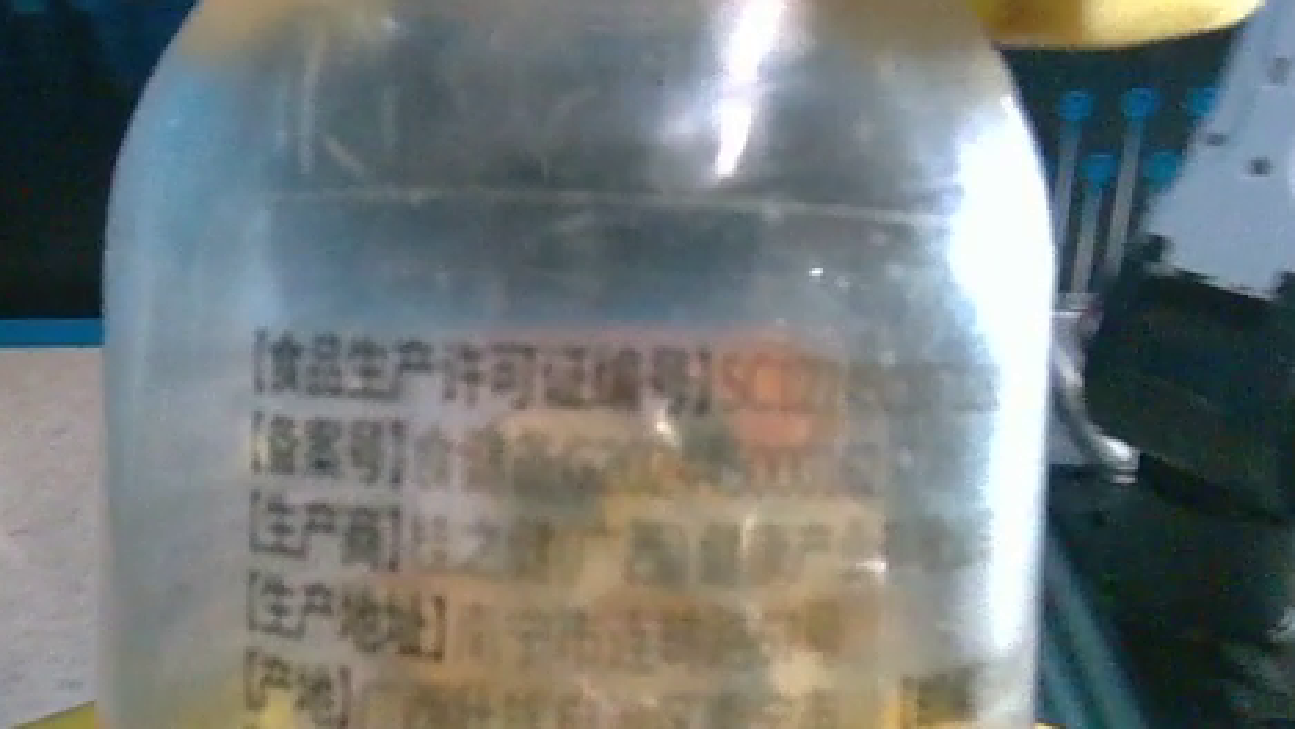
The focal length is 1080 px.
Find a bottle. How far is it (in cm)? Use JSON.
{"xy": [581, 233], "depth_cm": 5.1}
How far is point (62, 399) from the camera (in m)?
0.670
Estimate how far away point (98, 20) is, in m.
0.703
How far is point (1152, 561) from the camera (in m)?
0.398
